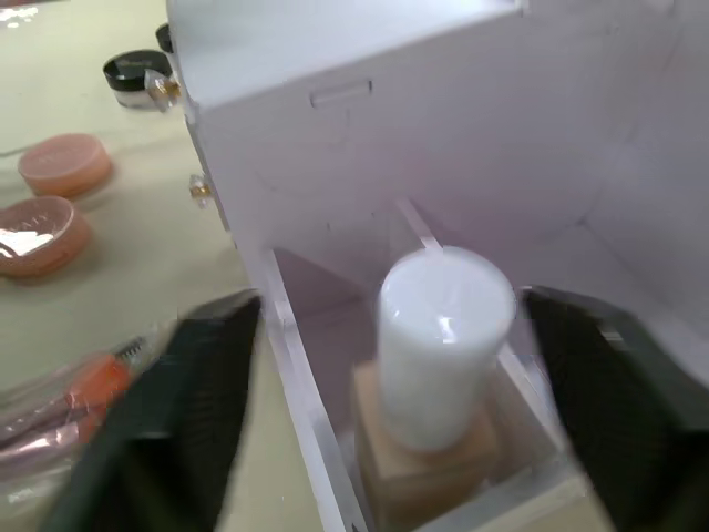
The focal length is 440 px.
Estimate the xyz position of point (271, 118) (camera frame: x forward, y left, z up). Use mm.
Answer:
(130, 25, 43)

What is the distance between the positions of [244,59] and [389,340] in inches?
4.29

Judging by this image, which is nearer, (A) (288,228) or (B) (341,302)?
(A) (288,228)

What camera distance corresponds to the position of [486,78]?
15.0 cm

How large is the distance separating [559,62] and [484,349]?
13.0 cm

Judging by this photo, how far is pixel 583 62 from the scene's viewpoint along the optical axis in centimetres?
16.1

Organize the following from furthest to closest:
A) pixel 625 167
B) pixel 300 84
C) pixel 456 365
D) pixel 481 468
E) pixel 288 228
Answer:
pixel 625 167 > pixel 288 228 > pixel 300 84 > pixel 481 468 > pixel 456 365

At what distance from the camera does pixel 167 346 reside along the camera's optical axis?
7.2 centimetres

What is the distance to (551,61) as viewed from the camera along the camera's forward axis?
0.155 meters

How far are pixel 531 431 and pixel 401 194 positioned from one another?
0.097 metres

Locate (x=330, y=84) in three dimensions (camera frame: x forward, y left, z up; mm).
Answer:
(131, 8, 53)

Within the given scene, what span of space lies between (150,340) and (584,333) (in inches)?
7.87

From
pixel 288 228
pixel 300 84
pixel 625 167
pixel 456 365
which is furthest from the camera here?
pixel 625 167

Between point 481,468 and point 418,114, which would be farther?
point 418,114

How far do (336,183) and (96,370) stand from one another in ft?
0.472

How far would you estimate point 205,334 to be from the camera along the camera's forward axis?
7.5 cm

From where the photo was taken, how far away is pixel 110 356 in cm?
20.6

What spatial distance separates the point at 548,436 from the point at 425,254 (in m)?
0.054

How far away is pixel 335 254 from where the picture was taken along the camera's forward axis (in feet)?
0.594

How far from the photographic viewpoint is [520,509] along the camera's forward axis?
0.094 meters

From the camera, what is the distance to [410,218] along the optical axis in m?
0.163

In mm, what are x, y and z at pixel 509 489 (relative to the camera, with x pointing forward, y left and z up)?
(96, -34, -50)

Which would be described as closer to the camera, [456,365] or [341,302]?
[456,365]
